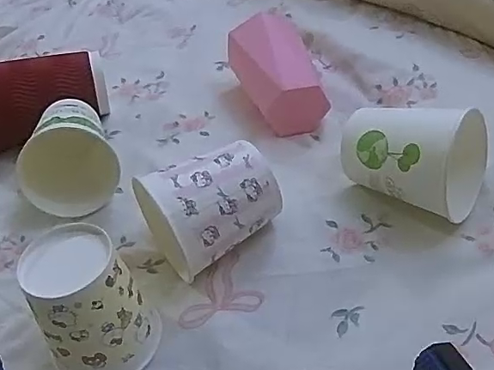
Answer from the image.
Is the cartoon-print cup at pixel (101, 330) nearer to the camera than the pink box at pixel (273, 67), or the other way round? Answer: the cartoon-print cup
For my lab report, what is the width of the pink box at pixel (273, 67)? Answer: 5.8cm
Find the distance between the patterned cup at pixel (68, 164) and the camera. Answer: 35.5cm
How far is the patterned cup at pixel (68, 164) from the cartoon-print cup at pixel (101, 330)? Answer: 14.0cm
